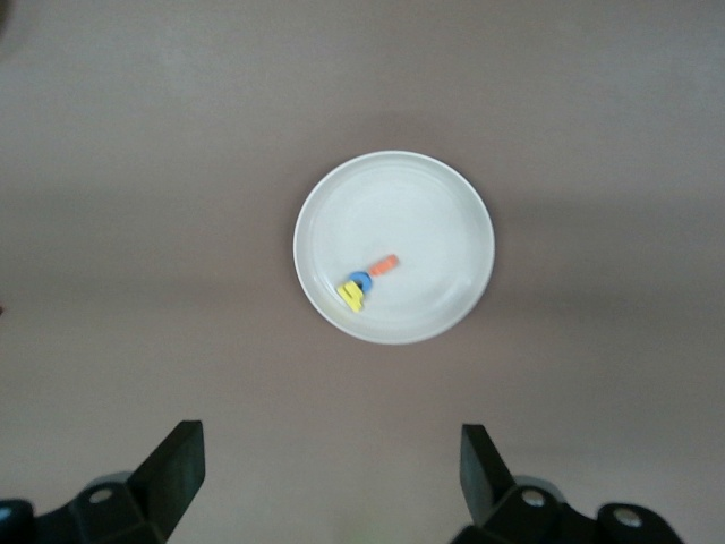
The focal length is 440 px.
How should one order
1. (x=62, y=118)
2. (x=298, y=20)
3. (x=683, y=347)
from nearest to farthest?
(x=298, y=20)
(x=62, y=118)
(x=683, y=347)

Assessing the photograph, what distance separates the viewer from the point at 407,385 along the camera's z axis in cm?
51.0

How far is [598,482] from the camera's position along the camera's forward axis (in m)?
0.54

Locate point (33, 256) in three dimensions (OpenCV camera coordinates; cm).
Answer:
(-37.2, -1.9, 48.7)

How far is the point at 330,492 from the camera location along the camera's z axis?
0.57 metres

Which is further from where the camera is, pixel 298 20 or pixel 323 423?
pixel 323 423

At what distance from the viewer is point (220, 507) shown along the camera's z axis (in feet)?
1.94

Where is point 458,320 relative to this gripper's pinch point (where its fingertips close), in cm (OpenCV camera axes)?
(10.7, -1.2, 29.3)

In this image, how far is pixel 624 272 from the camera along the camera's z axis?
450 mm

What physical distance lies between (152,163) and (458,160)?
0.31m

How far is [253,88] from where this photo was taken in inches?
16.37

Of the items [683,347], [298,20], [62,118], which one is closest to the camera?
[298,20]

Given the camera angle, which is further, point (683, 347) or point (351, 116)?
point (683, 347)

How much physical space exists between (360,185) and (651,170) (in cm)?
28.0

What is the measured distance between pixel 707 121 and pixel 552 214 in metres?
0.16

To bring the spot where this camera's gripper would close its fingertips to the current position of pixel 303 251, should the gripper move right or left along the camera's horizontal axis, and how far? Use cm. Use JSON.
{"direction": "left", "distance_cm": 5.3}

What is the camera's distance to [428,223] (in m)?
0.44

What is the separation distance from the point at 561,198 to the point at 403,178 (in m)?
0.16

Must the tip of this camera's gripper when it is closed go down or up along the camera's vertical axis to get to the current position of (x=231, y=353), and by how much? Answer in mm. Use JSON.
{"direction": "down", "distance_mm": 33}

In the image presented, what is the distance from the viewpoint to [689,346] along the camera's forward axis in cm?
47.1

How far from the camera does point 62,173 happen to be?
45.4cm

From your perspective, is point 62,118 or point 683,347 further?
point 683,347

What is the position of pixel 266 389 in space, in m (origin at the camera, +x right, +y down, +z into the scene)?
(-0.118, 0.138, 0.525)

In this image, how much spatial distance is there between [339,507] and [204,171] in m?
0.45

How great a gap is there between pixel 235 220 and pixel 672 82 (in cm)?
43.5

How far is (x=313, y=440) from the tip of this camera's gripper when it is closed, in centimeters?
41.1

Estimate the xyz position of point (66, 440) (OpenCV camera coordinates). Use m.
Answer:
(-0.393, 0.219, 0.570)
